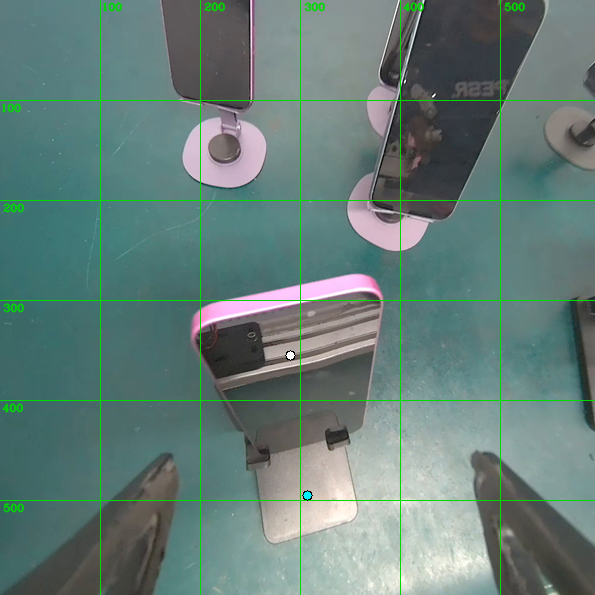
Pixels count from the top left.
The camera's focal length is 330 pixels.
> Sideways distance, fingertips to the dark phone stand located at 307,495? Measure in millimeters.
Left 12 millimetres
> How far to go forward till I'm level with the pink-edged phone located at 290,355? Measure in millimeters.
47 millimetres
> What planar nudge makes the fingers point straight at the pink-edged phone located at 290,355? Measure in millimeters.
Left 14 millimetres, then up 3 millimetres
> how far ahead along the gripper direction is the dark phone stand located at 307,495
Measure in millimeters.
92 millimetres
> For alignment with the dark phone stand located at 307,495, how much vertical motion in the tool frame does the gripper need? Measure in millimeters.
Down 151 millimetres
